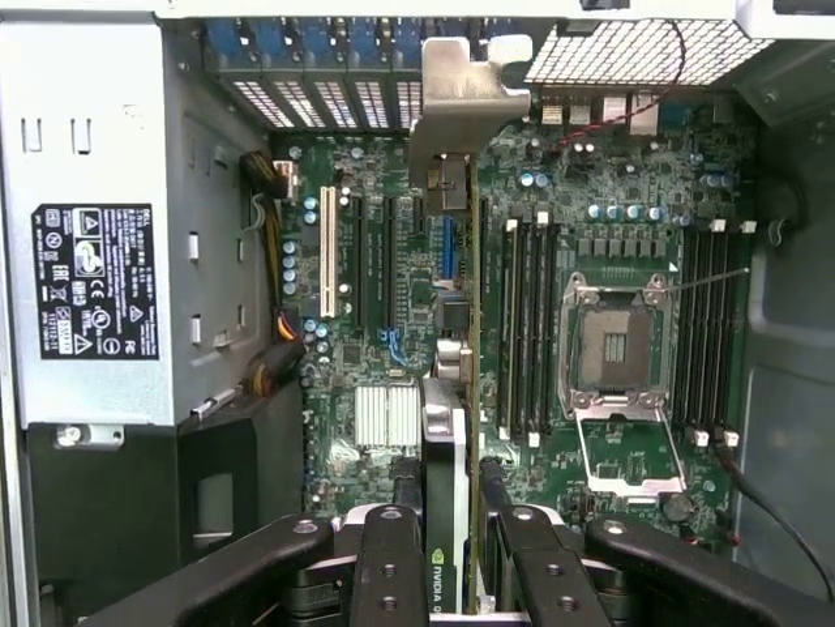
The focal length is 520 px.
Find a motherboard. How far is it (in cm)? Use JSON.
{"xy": [616, 231], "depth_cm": 34.9}
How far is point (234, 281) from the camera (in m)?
0.288
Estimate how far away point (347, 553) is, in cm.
9.8
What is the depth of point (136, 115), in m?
0.205
